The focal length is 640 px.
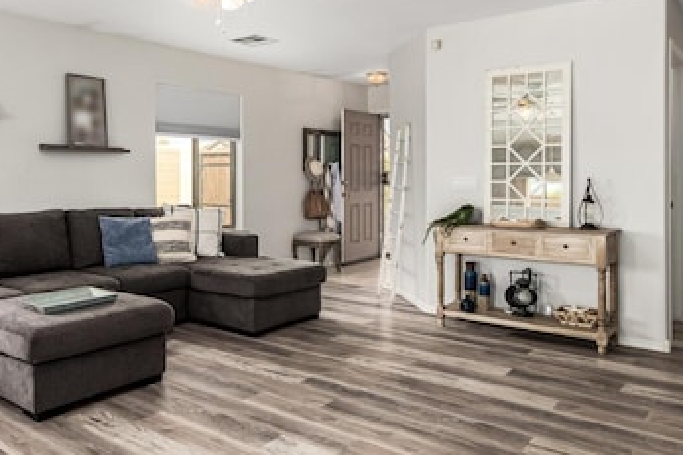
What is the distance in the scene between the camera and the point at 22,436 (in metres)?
2.86

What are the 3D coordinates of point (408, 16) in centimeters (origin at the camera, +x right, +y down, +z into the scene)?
(51, -167, 506)

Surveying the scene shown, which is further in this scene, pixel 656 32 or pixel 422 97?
pixel 422 97

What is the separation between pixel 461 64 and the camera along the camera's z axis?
17.5 feet

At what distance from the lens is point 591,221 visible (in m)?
4.89

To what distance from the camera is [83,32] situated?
5108mm

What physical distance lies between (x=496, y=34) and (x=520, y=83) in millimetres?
443

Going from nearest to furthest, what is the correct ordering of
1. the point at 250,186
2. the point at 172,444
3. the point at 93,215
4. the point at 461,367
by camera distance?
1. the point at 172,444
2. the point at 461,367
3. the point at 93,215
4. the point at 250,186

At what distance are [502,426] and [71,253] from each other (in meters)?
3.29

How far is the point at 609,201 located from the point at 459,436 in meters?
2.47

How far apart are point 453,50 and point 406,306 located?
2.26 metres

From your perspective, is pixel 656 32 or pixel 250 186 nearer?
pixel 656 32

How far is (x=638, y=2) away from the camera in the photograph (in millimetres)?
4555

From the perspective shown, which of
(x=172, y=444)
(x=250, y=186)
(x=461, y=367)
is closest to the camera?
(x=172, y=444)

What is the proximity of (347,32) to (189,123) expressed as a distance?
186cm

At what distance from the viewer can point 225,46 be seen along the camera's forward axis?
19.6ft

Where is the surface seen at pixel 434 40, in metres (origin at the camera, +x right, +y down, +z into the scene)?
(0.76, -1.58, 5.43)

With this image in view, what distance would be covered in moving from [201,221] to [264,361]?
1.78 meters

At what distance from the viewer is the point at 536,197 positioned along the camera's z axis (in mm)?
5078

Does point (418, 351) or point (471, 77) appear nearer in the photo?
point (418, 351)

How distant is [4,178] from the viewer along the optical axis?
4.64m

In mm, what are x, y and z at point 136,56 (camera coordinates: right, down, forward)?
(-1885, -1576, 5599)

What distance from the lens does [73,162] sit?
16.9 ft
